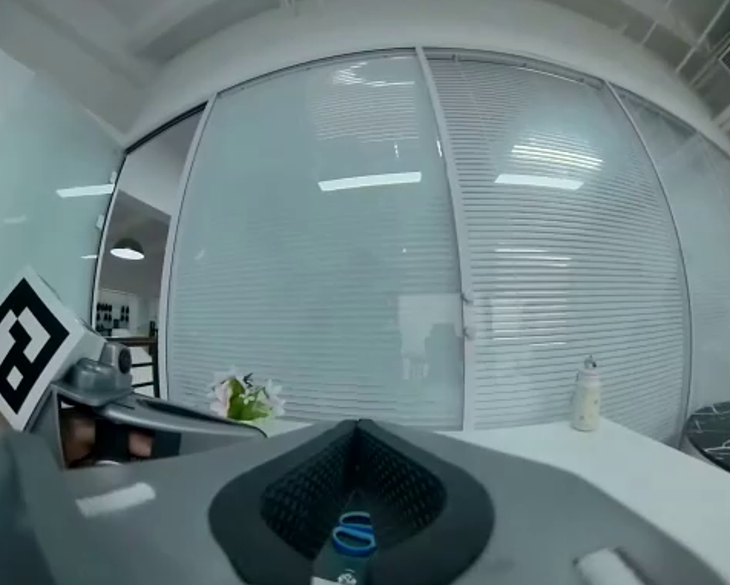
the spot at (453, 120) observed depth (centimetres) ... 74.9
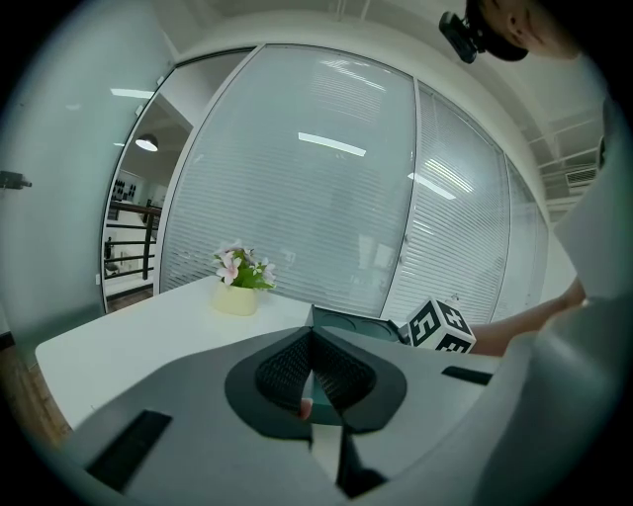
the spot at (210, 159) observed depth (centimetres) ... 54.9
